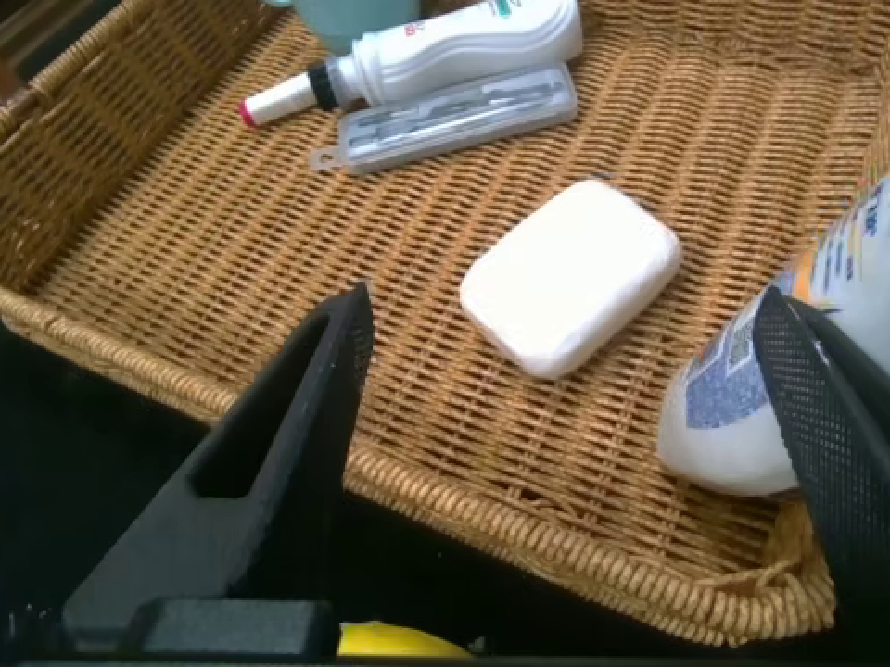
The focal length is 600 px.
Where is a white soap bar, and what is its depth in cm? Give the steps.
Position in the image: (577, 269)
Opposite edges: (493, 344), (642, 210)
Span in the image = √((642 - 493)² + (344 - 210)²) = 200 px
True span ≈ 8.2 cm
Distance = focal length · true span / span in the image = 600 · 8.2 / 200 = 24.6 cm
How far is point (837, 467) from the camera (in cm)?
9.5
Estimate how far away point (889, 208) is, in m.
0.108
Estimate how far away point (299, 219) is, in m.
0.313
